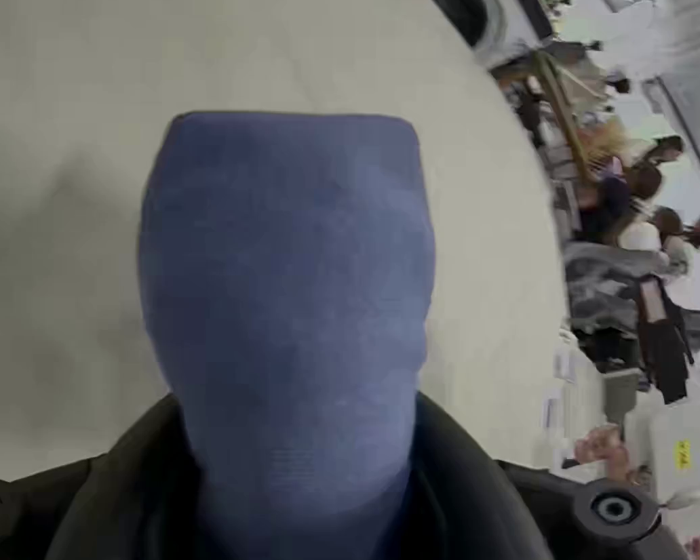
In this picture, how far from the camera is the spot at pixel (x=98, y=119)?
[A] 31.0 centimeters
[B] 18.2 centimeters
-> B
In this picture, how far from the camera is the spot at pixel (x=71, y=96)?
[A] 34.3 centimeters
[B] 16.7 centimeters
-> B
In this picture, how far from the camera is the spot at pixel (x=66, y=8)?
[A] 15.6 centimeters
[B] 33.9 centimeters
-> A
In this picture, how far from the camera is the spot at pixel (x=523, y=300)?
[A] 38.4 centimeters
[B] 26.6 centimeters
[C] 80.3 centimeters
[D] 55.5 centimeters
-> C
In this picture, how far from the camera is the spot at pixel (x=249, y=48)?
[A] 20.2 centimeters
[B] 14.3 centimeters
[C] 28.5 centimeters
-> C
In this picture, how far from the camera is the spot at pixel (x=123, y=426)?
[A] 38.3 centimeters
[B] 18.9 centimeters
-> B
